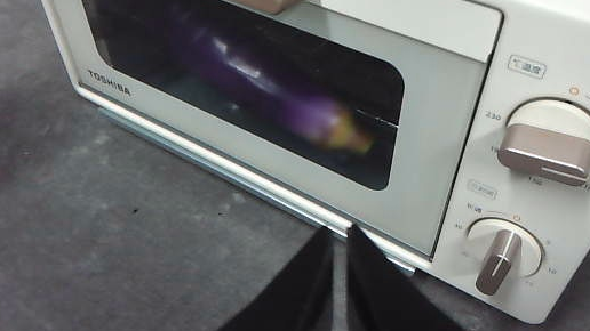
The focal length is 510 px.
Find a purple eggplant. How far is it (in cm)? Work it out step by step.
Position in the image: (230, 58)
Edges: (168, 17), (368, 150)
Apparent span = sqrt((368 - 168)**2 + (150 - 17)**2) = 240 px
Real span ~ 13.8 cm
Depth = focal length * real span / apparent span = 510 * 13.8 / 240 = 29.3 cm
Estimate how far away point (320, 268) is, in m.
0.10
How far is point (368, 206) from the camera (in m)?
0.30
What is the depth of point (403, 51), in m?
0.22
